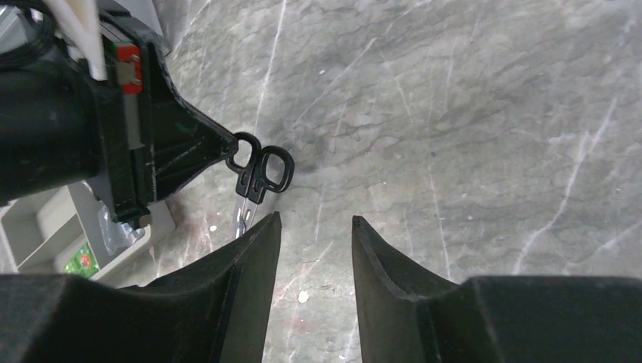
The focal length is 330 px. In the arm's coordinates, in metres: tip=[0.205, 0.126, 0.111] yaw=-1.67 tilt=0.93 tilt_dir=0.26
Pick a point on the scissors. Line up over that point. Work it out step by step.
Scissors: at (255, 183)
Spot straight below the gripper: (379, 202)
Gap right in the image ≈ -0.085 m
Gap up in the image ≈ 0.015 m
Image right, in the arm's axes = (cos(yaw), sin(yaw)) = (cos(-1.67), sin(-1.67)) = (-0.099, -0.995)
Image up, in the arm's axes = (-sin(yaw), cos(yaw)) = (0.995, -0.099)
Move = gap right × image right + gap up × image up = -0.085 × (-0.099, -0.995) + 0.015 × (0.995, -0.099) = (0.023, 0.083) m
New position = tip + move = (0.205, 0.126) + (0.023, 0.083) = (0.228, 0.209) m
Length of the move = √(0.023² + 0.083²) = 0.086 m
Lined up to begin with (within 0.02 m)? 0.086 ≥ 0.02, so no
